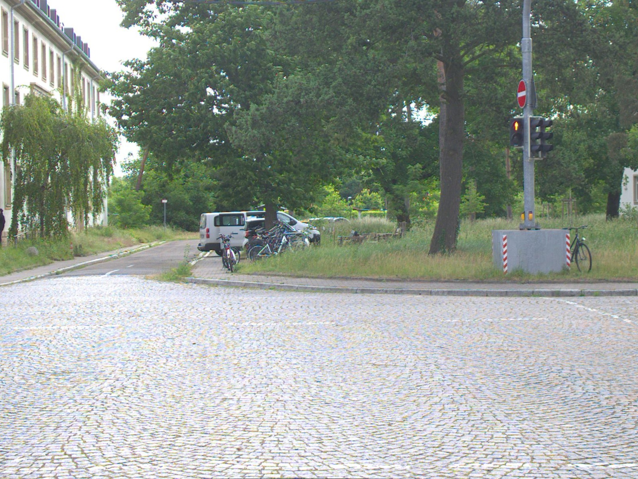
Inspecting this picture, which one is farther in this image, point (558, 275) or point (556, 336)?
point (558, 275)

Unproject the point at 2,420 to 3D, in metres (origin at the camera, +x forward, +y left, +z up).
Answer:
(10.55, 2.45, -1.39)

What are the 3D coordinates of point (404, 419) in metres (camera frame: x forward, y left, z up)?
(10.32, -0.65, -1.35)

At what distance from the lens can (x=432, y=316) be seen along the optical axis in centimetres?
2048

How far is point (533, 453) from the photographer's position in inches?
348

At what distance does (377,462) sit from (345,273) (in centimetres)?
2326

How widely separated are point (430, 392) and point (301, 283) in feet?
62.4

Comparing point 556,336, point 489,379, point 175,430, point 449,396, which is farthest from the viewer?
point 556,336

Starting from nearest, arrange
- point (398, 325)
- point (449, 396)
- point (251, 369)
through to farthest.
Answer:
point (449, 396) < point (251, 369) < point (398, 325)

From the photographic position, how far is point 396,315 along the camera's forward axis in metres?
20.6

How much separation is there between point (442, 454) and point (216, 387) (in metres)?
3.88

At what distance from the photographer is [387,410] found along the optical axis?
425 inches

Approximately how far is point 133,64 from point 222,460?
4156cm

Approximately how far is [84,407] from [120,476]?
3.04 meters

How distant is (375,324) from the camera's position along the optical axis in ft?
63.1

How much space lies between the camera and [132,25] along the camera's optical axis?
50.5 m

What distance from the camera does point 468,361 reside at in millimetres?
14578

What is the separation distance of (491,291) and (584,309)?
576 cm

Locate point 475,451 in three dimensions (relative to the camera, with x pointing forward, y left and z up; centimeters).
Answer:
(894, -102, -137)

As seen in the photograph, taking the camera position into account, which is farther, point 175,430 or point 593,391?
point 593,391

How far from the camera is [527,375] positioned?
43.3ft

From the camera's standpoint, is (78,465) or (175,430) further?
(175,430)

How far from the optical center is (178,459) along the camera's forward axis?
8.66 meters
